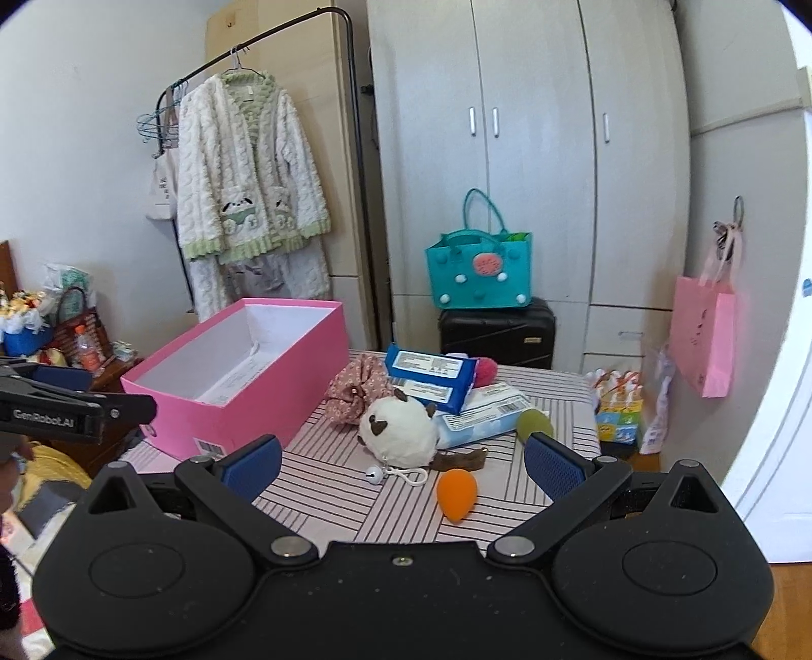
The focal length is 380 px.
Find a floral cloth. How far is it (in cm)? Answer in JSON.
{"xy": [354, 389], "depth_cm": 45.6}
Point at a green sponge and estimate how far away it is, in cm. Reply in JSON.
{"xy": [533, 423], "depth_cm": 40.7}
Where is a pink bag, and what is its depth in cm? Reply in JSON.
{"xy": [702, 340], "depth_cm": 73.6}
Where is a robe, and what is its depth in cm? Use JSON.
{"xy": [248, 202], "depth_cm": 104.9}
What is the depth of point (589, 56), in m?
0.786
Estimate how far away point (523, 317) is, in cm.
106.7
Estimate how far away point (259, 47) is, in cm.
110.5
